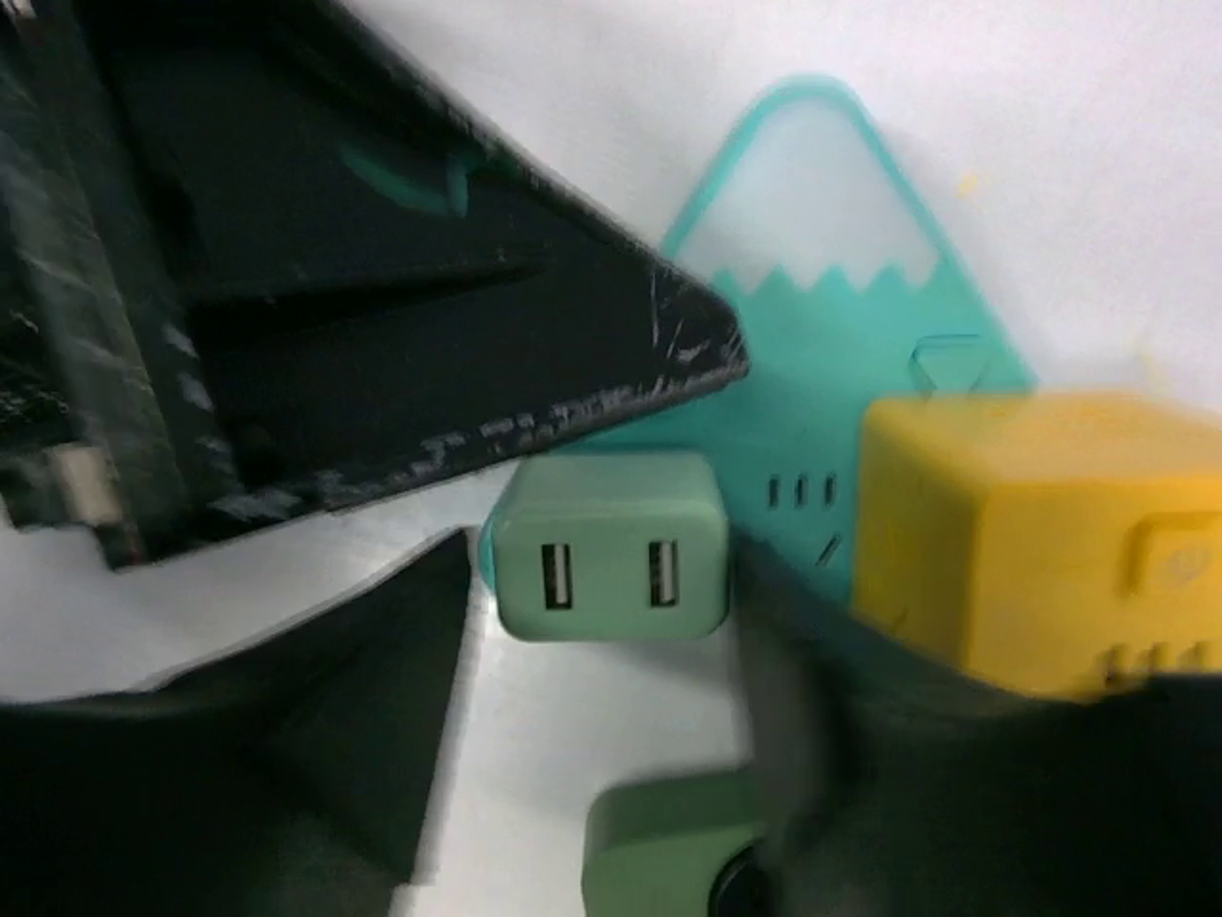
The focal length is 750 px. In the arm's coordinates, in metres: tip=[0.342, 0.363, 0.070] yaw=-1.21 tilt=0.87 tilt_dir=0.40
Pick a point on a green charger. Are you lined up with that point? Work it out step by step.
Green charger: pixel (608, 543)
Going straight down, the gripper lands at: (599, 547)
Error right in the image ≈ 0.004 m
Error up in the image ≈ 0.005 m
Image right, in the arm's axes = (cos(yaw), sin(yaw)) = (cos(-1.21), sin(-1.21)) = (0.353, -0.936)
Image up, in the arm's axes = (-sin(yaw), cos(yaw)) = (0.936, 0.353)
Move = error right × image right + error up × image up = 0.004 × (0.353, -0.936) + 0.005 × (0.936, 0.353) = (0.006, -0.002) m
New position = tip + move = (0.342, 0.363) + (0.006, -0.002) = (0.348, 0.361) m
Length of the move = √(0.006² + (-0.002)²) = 0.006 m
Lined up (within 0.02 m)? 0.006 < 0.02, so yes
